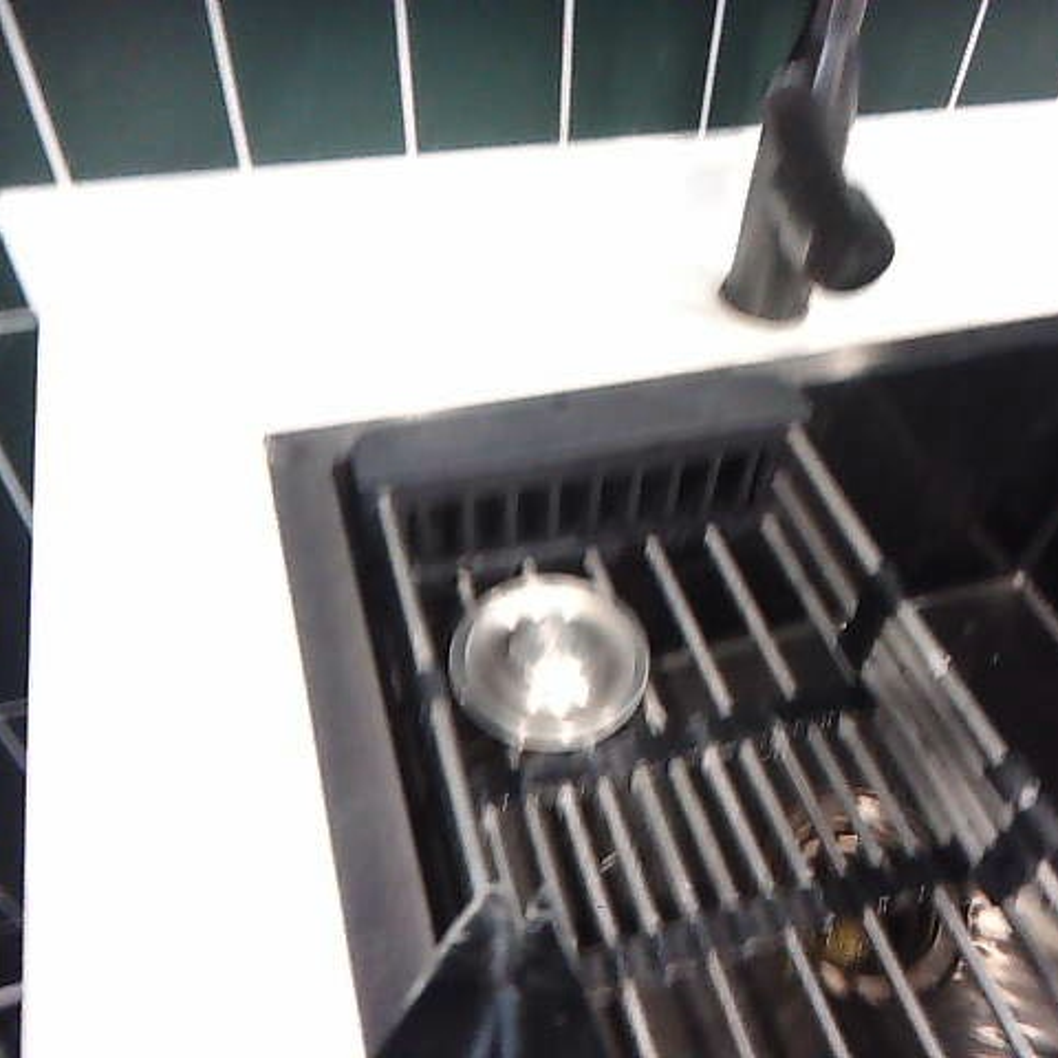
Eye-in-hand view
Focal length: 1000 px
With the gripper opened to 4 cm, will the round metal drain cover at <545, 662> fit between the fingers? Yes or no?
=> no
what is distance between the round metal drain cover at <545, 662> and the black slatted rack at <728, 728>
No need to be exact.
=> 8 cm
